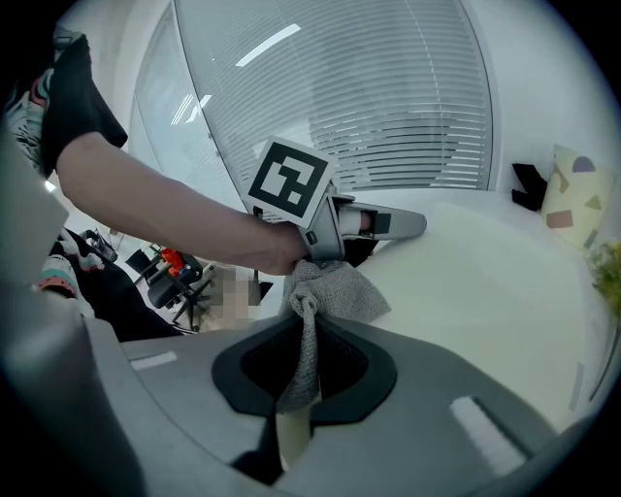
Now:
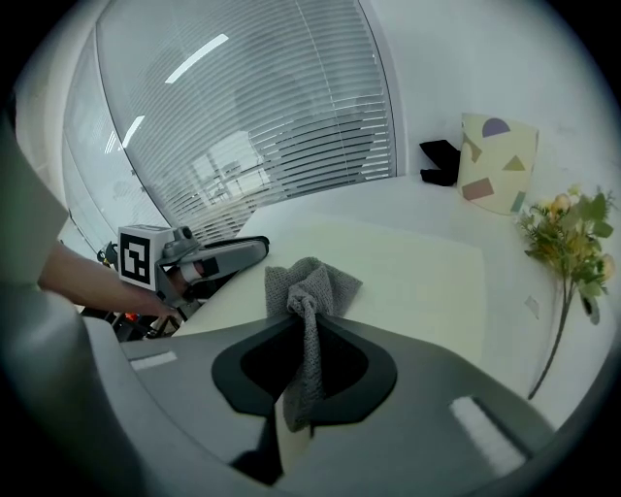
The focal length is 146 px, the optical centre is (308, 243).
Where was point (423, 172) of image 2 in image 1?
[514, 192]
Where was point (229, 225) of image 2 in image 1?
hidden
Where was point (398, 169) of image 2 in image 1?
[490, 183]
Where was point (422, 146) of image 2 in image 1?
[514, 166]
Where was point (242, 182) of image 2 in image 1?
hidden
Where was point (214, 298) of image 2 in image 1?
[362, 267]
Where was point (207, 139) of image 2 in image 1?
[301, 112]
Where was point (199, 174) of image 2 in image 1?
hidden
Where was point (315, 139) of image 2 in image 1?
[417, 135]
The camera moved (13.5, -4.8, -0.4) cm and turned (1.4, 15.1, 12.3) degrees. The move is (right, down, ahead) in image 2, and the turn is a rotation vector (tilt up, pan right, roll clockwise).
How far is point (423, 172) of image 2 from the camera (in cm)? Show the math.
In image 1: (514, 192)
Lens distortion: too large to triangulate
Depth by eye ~ 31.5 cm
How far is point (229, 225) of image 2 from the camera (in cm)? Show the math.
In image 1: hidden, so can't triangulate
Depth by eye ~ 65.3 cm
